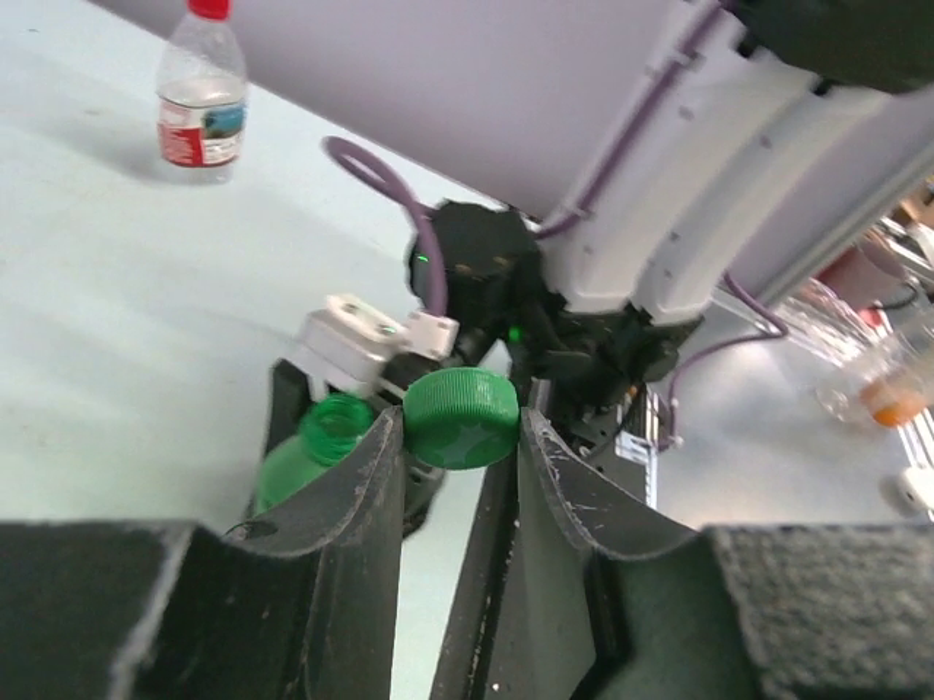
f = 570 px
With the gripper opened to 1.4 cm, will the green cap seen at (x=461, y=411) fit between the fingers?
[A] No
[B] Yes
[A]
Could you estimate how far the green cap seen at (x=461, y=411) is from the camera?
[A] 13.1 cm
[B] 7.9 cm
[C] 21.8 cm
[D] 4.8 cm
[A]
